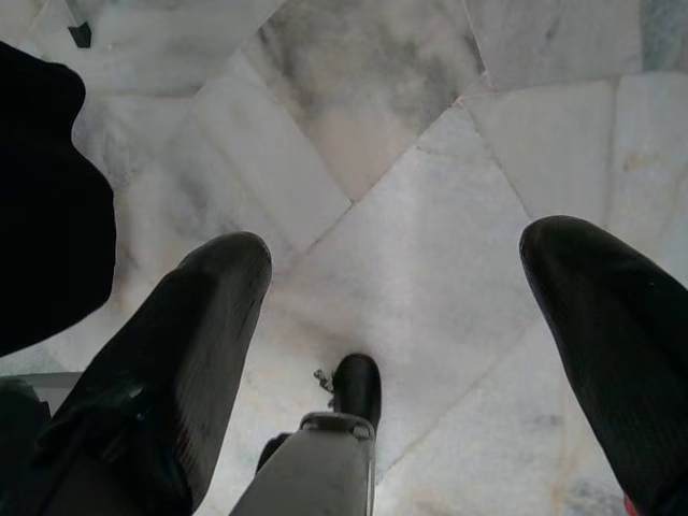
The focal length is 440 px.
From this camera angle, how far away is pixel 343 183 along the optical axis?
662mm

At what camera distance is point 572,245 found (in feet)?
0.286

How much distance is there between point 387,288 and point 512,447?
0.974ft

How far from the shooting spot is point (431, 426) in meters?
0.645

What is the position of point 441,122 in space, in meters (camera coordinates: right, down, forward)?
(0.146, -0.197, 0.655)

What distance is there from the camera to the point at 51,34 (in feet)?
2.264

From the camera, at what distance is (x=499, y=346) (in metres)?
0.638

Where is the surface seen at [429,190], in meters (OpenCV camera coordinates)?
(0.128, -0.094, 0.654)

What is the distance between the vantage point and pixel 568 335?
8.2cm

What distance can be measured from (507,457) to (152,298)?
2.282 feet

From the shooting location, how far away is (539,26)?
25.54 inches

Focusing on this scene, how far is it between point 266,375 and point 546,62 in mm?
633

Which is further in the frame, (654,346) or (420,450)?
(420,450)

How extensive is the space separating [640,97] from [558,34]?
0.499ft

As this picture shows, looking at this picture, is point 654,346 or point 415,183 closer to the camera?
point 654,346

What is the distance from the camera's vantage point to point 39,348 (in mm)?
700

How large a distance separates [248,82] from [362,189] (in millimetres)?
243

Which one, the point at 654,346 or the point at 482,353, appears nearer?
the point at 654,346

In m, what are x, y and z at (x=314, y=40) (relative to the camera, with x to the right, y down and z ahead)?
(-0.046, -0.326, 0.666)

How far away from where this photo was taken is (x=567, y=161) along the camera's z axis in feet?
2.118

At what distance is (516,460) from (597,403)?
665 millimetres
